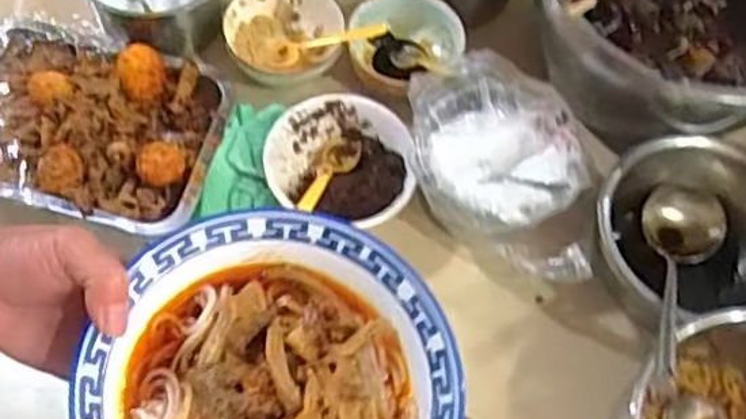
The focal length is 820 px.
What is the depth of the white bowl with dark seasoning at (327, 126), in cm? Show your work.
Edge pixels: (262, 160), (415, 161)
Physical size ≈ 13.9 cm
Apparent size = sqrt((415 - 262)^2 + (161 - 160)^2) = 153 px
Distance from the camera = focal length * physical size / apparent size = 820 * 13.9 / 153 = 74.5 cm
